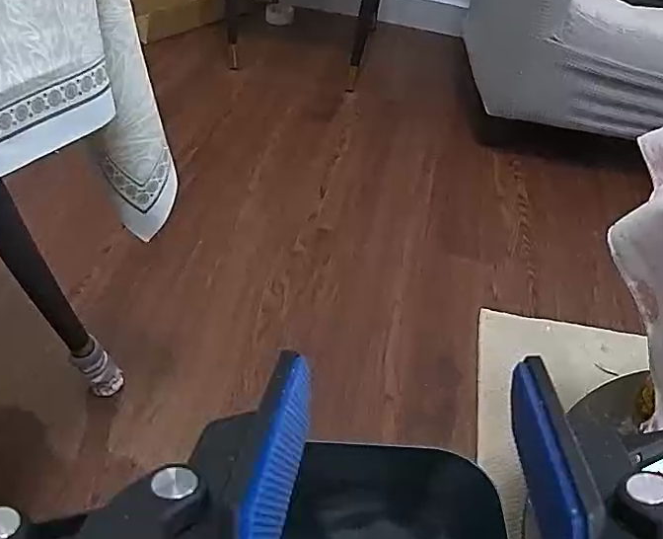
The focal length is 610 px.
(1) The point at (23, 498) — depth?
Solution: 64.4 cm
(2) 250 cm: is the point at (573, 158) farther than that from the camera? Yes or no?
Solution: no
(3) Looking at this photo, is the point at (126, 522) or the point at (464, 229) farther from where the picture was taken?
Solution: the point at (464, 229)
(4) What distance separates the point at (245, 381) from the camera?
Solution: 81.0 cm
